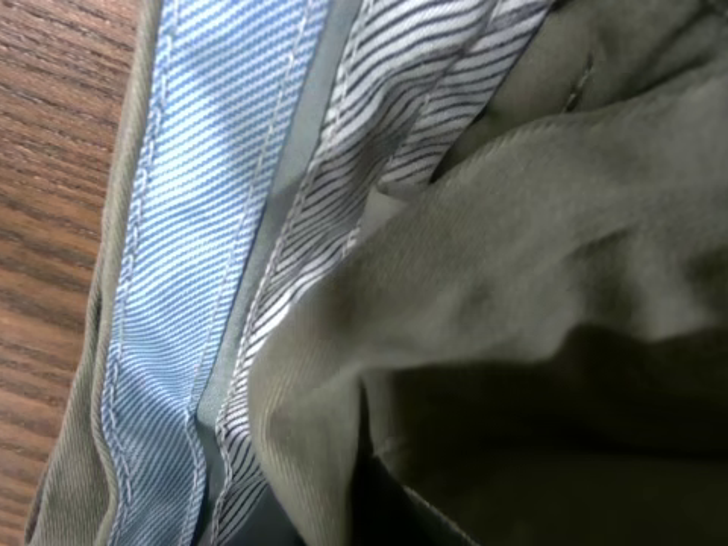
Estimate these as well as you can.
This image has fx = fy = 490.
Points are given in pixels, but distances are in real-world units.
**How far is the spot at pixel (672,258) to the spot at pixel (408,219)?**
About 4.9 cm.

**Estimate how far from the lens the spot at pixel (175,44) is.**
About 6.2 cm.

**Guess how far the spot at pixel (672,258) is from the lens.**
About 8.8 cm.

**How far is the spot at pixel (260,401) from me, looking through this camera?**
About 8.1 cm.

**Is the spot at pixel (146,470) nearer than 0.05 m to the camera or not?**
Nope.

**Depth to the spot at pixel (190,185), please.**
About 6.9 cm.

